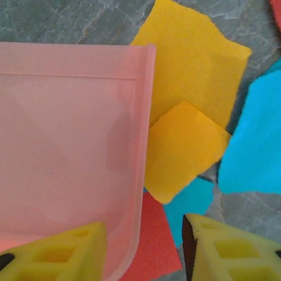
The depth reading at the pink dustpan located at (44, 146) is thirteen centimetres.
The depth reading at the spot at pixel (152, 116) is twelve centimetres.
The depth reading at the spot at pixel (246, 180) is thirteen centimetres.
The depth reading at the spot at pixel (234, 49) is eleven centimetres.
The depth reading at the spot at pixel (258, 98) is eleven centimetres.
